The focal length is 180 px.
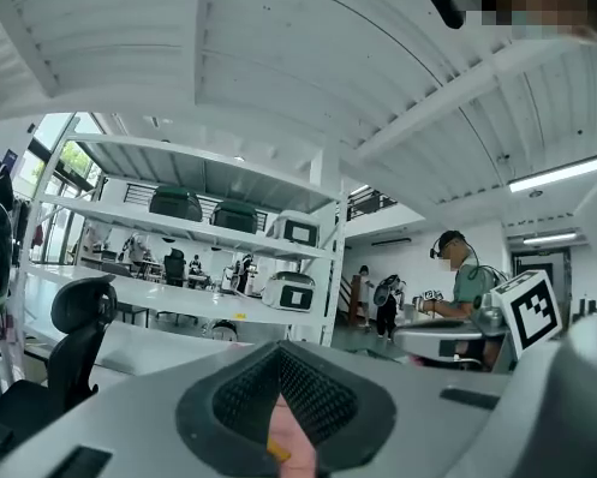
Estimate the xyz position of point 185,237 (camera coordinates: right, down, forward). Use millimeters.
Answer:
(-892, -21, 1270)

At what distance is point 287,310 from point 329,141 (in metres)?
1.801

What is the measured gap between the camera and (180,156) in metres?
0.908

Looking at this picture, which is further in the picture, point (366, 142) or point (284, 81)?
point (366, 142)

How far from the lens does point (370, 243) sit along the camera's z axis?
520.6 cm

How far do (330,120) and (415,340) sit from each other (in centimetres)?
211.9

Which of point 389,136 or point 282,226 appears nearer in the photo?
point 282,226

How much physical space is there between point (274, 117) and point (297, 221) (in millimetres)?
1331

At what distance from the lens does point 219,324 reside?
4.897 ft

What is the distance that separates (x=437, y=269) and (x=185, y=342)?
15.092 ft

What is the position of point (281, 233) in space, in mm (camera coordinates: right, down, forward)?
(-102, -34, 1110)

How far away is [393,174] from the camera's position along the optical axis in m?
2.455

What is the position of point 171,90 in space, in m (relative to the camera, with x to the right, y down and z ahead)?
(-1.215, -1.531, 1.264)

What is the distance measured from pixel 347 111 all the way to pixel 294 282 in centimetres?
171.5

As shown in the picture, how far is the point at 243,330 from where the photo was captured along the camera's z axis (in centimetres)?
275.3

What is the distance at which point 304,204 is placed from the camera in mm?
1498

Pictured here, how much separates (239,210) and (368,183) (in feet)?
6.254

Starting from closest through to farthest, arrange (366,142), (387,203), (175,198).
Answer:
(175,198), (366,142), (387,203)

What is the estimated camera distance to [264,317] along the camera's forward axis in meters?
0.912

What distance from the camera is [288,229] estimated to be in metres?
1.131

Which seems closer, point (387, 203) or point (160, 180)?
point (160, 180)

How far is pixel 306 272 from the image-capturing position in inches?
60.70

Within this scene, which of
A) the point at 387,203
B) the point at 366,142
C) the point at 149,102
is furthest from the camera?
the point at 387,203
